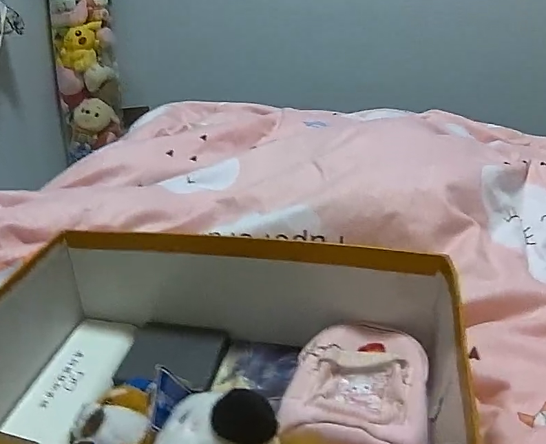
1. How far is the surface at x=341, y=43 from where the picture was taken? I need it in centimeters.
about 192.4 cm
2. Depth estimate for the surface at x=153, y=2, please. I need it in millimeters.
about 1998 mm
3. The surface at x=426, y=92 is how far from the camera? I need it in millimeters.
about 1908 mm
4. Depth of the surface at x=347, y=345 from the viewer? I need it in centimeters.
about 34.7 cm
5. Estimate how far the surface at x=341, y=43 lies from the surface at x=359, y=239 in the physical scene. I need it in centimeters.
about 159.7 cm
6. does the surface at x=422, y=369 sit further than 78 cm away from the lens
no
